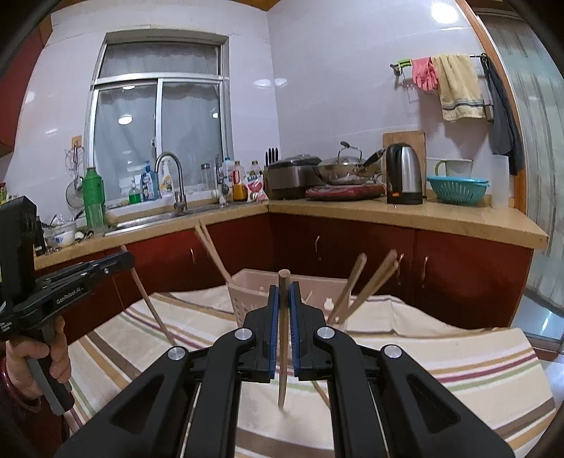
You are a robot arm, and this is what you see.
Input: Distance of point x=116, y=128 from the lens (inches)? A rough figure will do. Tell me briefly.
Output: Roughly 41 inches.
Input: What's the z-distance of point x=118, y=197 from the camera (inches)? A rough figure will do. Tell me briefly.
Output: Somewhere near 45 inches.
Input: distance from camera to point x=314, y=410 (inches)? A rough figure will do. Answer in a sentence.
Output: I'd estimate 9 inches.
